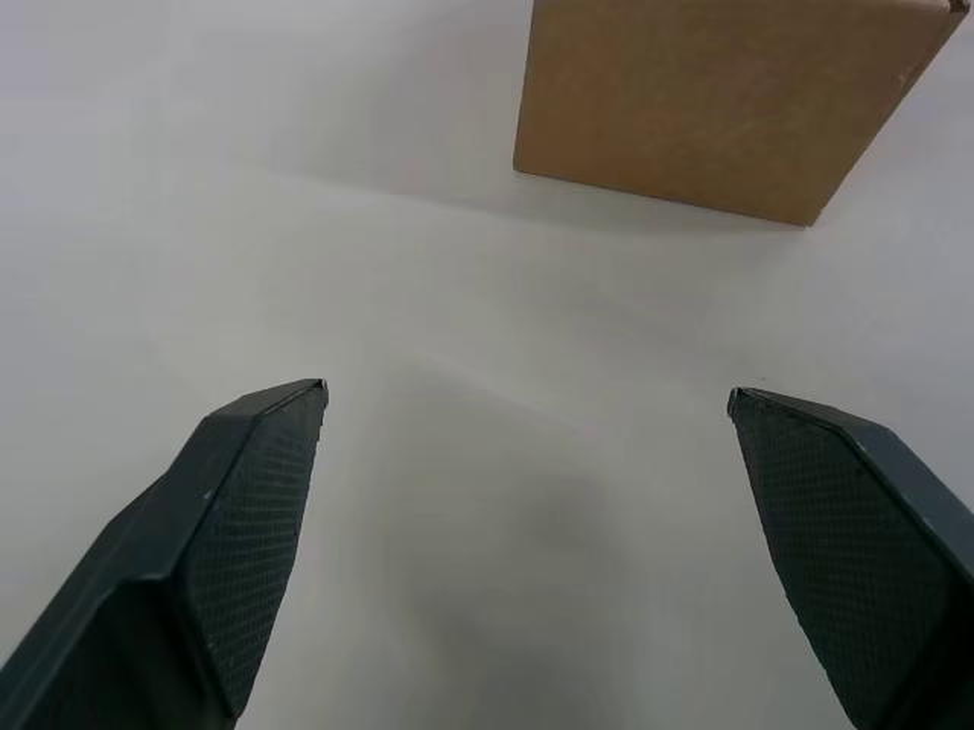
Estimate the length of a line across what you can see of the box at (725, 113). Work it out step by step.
Physical span ≈ 8.8 cm
Edge pixels: (519, 113), (892, 113)
Span in the image = 892 - 519 = 373 px
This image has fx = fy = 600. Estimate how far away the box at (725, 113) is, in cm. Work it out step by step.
Depth = focal length · physical span / span in the image = 600 · 8.8 / 373 = 14.2 cm
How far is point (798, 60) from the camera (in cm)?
12.9
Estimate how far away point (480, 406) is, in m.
0.128
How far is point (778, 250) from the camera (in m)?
0.156
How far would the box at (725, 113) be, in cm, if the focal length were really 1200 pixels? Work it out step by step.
Depth = focal length · physical span / span in the image = 1200 · 8.8 / 373 = 28.3 cm
